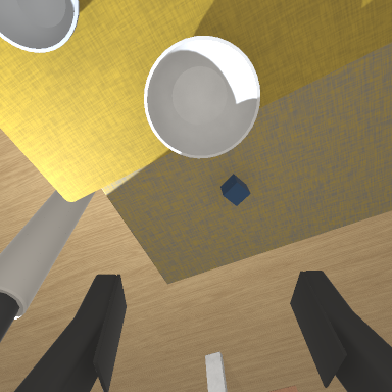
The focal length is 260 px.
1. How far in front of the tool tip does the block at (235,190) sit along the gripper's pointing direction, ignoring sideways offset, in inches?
approximately 8.3 in
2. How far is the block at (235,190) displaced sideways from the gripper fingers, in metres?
0.054 m right
